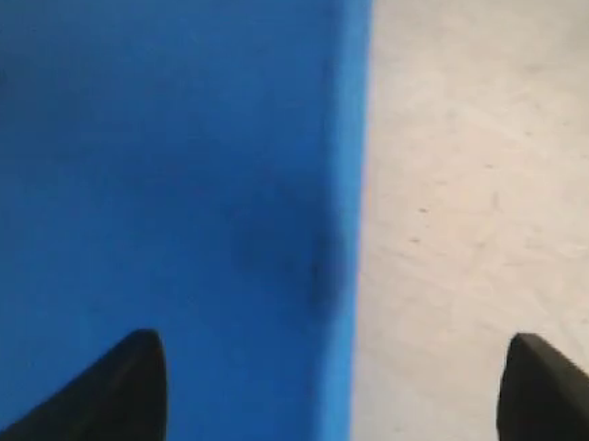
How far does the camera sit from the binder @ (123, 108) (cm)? approximately 19.5 centimetres
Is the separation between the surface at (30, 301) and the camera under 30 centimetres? yep
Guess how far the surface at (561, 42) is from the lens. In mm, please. approximately 152 millimetres
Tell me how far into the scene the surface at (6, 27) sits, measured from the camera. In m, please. approximately 0.216 metres
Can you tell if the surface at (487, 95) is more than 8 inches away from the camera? nope
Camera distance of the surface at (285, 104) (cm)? approximately 17.5 centimetres
